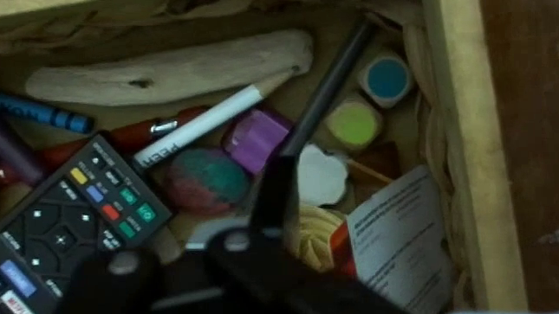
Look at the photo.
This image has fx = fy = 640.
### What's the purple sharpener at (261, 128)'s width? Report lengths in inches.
0.8in.

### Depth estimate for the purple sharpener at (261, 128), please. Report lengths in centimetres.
27.3cm.

